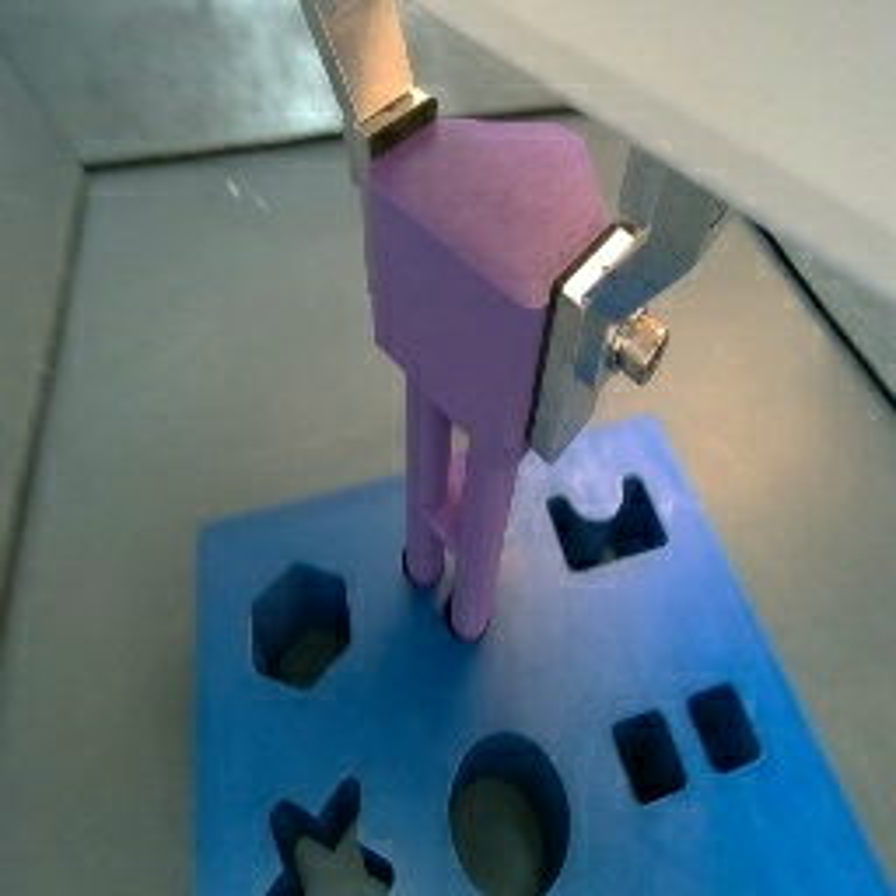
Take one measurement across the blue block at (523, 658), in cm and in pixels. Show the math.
Real size ≈ 23.0 cm
Opposite edges: (201, 658), (775, 658)
Apparent size = 775 − 201 = 574 px
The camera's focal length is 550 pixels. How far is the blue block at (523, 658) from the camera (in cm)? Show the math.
Depth = focal length × real size ÷ apparent size = 550 × 23.0 ÷ 574 = 22.0 cm
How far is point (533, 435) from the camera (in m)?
0.150
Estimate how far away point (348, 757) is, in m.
0.197
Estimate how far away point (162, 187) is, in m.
0.443
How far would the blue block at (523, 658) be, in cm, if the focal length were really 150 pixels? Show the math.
Depth = focal length × real size ÷ apparent size = 150 × 23.0 ÷ 574 = 6.0 cm
